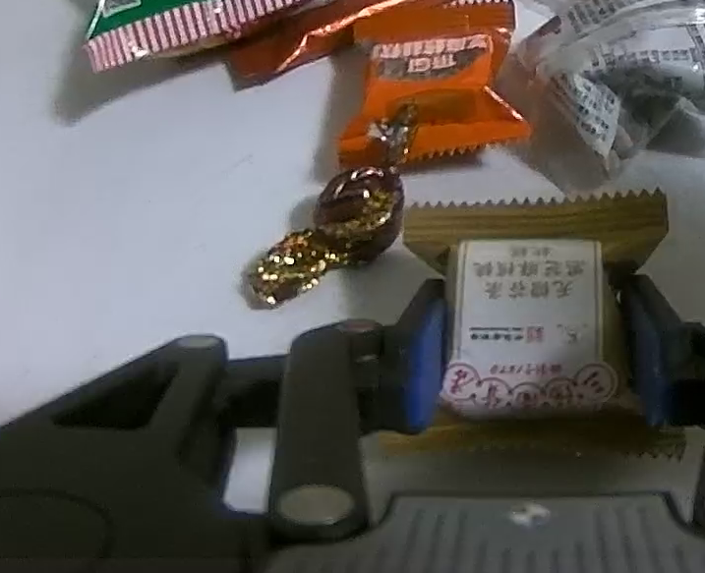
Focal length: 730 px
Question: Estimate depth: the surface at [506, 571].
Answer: Looks like 5.7 centimeters.

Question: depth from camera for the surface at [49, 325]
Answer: Approximately 19.9 centimeters.

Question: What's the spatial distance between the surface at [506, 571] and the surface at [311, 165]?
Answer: About 17.6 centimeters apart.

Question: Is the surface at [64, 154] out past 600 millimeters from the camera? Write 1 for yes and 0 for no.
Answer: 0

